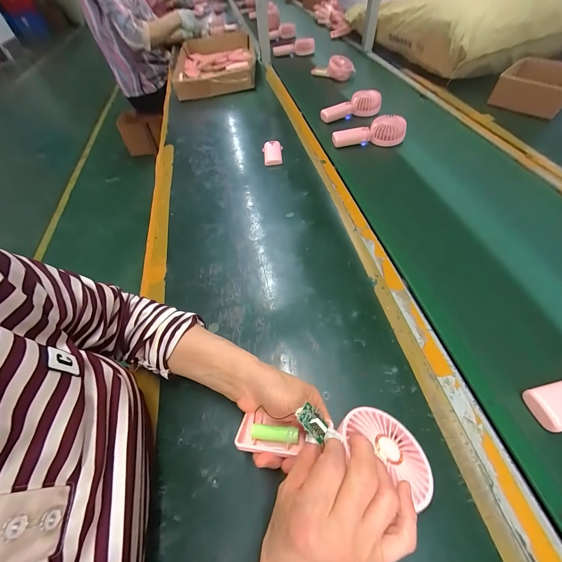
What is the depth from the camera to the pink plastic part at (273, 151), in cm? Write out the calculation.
Edge pixels: (272, 140), (272, 166)
Physical size across the line of sight ≈ 6.4 cm
Size in pixels = 166 − 140 = 26 px
Focal length ≈ 260 px
Depth = focal length × physical size / size in pixels = 260 × 6.4 / 26 = 64.0 cm
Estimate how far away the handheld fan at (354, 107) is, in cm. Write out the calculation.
Edge pixels: (320, 111), (381, 101)
Physical size across the line of sight ≈ 17.6 cm
Size in pixels = √((381 − 320)² + (111 − 101)²) = 62 px
Depth = focal length × physical size / size in pixels = 260 × 17.6 / 62 = 73.8 cm
